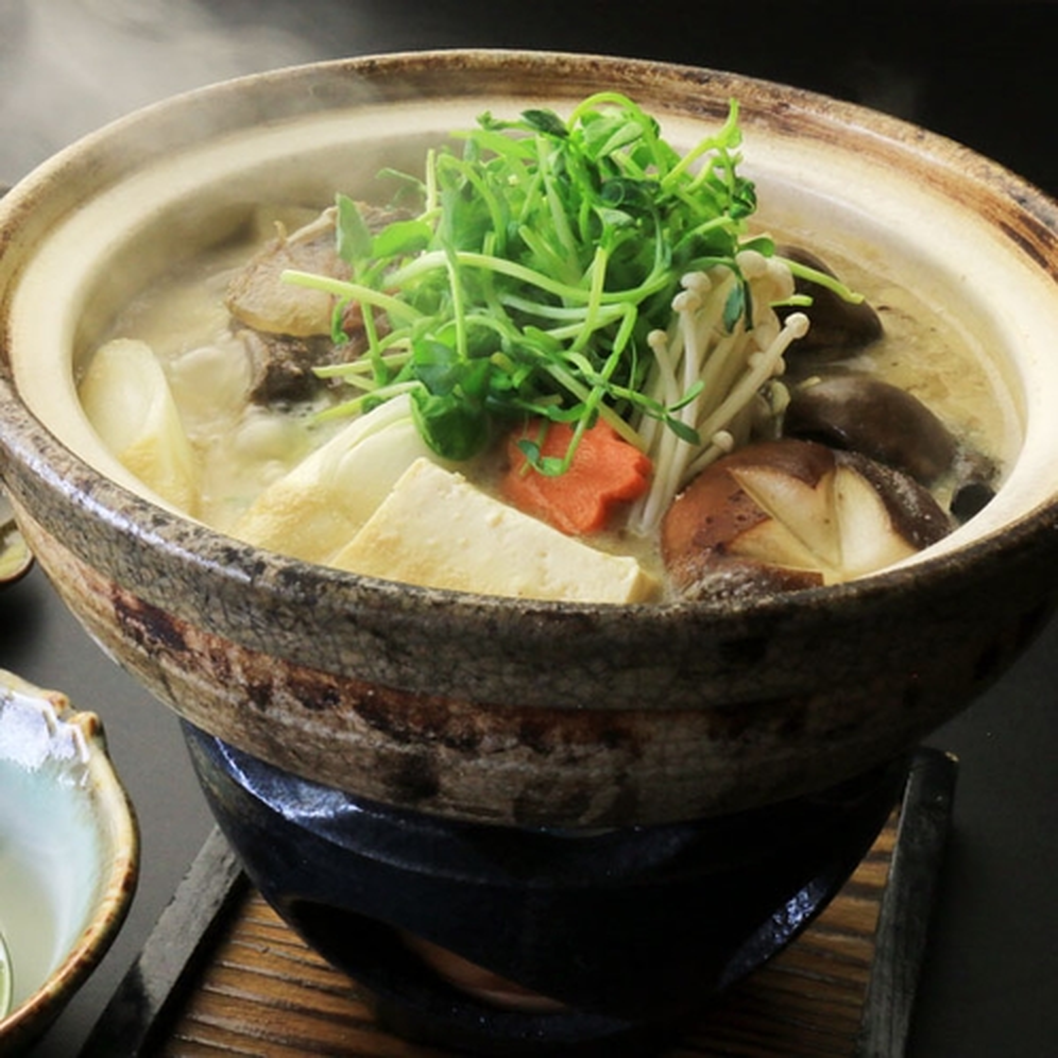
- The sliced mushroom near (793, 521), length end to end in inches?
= 1.8
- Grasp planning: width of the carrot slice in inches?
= 1.0
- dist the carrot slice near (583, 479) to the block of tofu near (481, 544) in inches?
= 1.2
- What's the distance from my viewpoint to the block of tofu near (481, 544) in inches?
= 14.1
